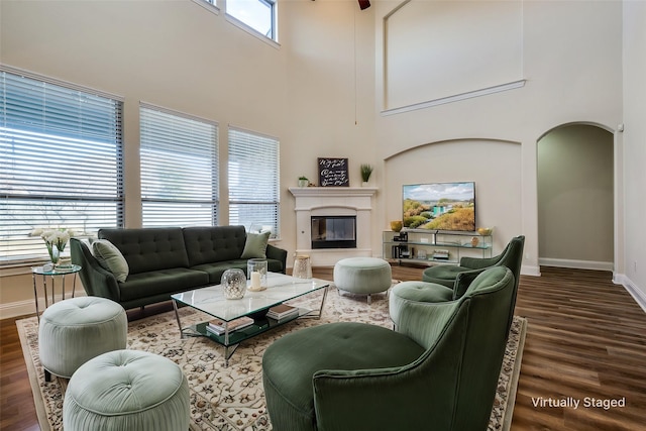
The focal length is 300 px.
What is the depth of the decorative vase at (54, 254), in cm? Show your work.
Edges: (51, 243), (57, 265)
Real span ~ 20.1 cm
Span in the image = sqrt((57 - 51)**2 + (265 - 243)**2) = 23 px
Distance = focal length * real span / span in the image = 300 * 20.1 / 23 = 262.2 cm
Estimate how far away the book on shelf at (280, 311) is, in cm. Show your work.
Edges: (266, 315), (297, 308)
Real span ~ 30.5 cm
Span in the image = sqrt((297 - 266)**2 + (315 - 308)**2) = 32 px
Distance = focal length * real span / span in the image = 300 * 30.5 / 32 = 285.9 cm
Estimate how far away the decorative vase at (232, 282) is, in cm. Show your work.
Edges: (233, 268), (233, 299)
Real span ~ 26.7 cm
Span in the image = 299 - 268 = 31 px
Distance = focal length * real span / span in the image = 300 * 26.7 / 31 = 258.4 cm
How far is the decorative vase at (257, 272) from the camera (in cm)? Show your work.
Edges: (257, 258), (257, 291)
Real span ~ 31.4 cm
Span in the image = 291 - 258 = 33 px
Distance = focal length * real span / span in the image = 300 * 31.4 / 33 = 285.5 cm
